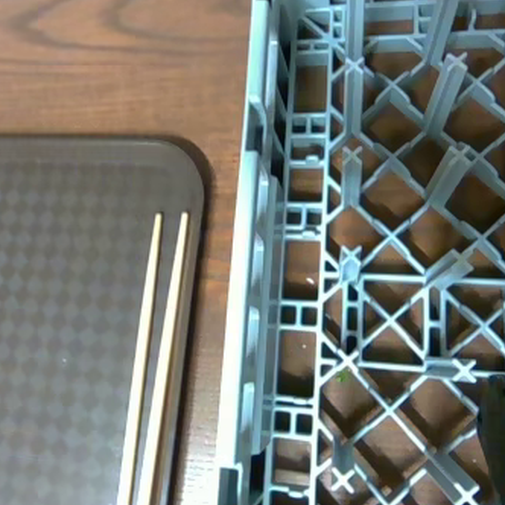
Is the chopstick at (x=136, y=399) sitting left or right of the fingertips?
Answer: Left, I think.
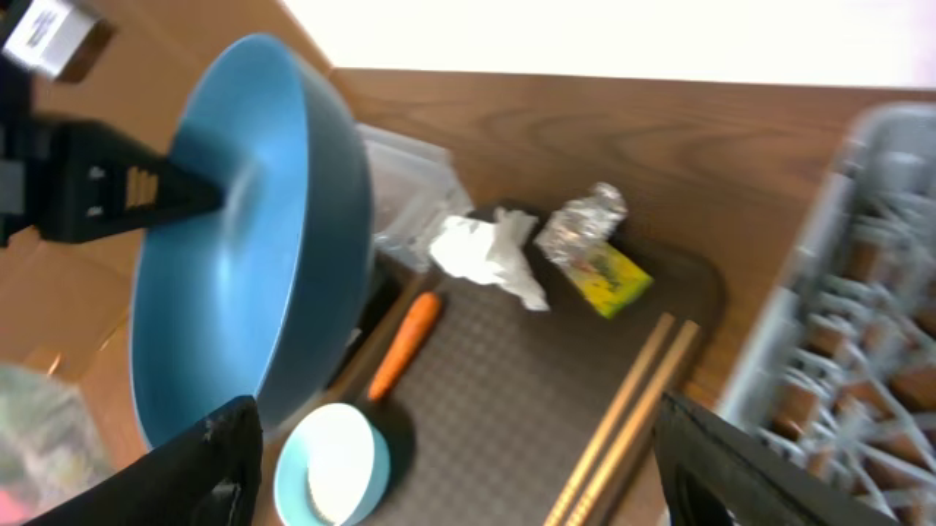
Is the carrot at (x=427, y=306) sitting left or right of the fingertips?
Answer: Left, I think.
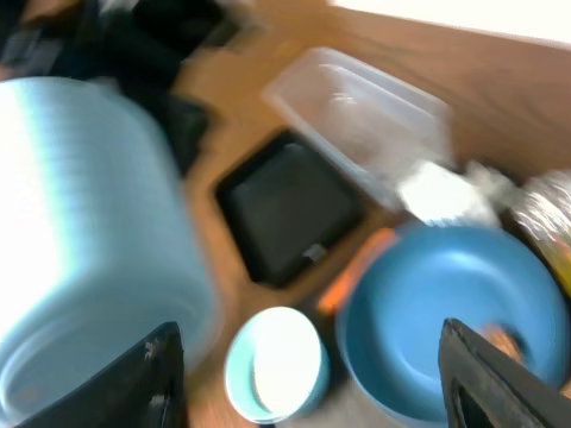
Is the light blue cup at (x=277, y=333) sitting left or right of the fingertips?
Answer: Left, I think.
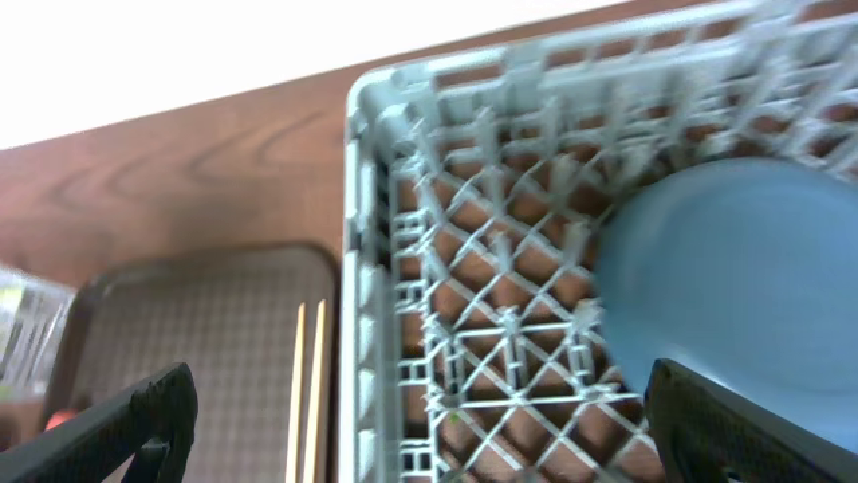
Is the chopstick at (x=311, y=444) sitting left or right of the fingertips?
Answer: Left, I think.
